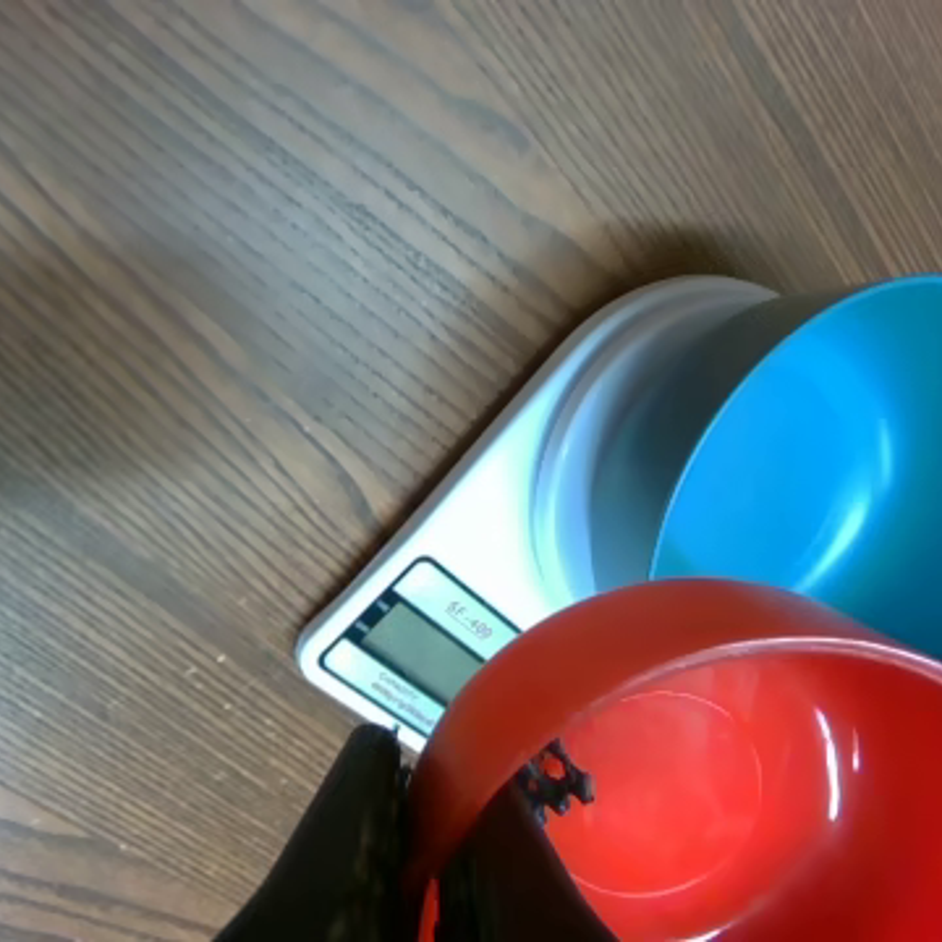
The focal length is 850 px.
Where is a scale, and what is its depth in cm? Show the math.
Location: (495, 561)
Opposite edges: (362, 716), (750, 283)
Span in the image = √((750 - 362)² + (716 - 283)²) = 581 px
True span ≈ 20.8 cm
Depth = focal length × true span / span in the image = 850 × 20.8 / 581 = 30.4 cm
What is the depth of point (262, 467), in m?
0.285
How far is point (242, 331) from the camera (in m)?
0.270
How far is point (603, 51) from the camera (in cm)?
28.7
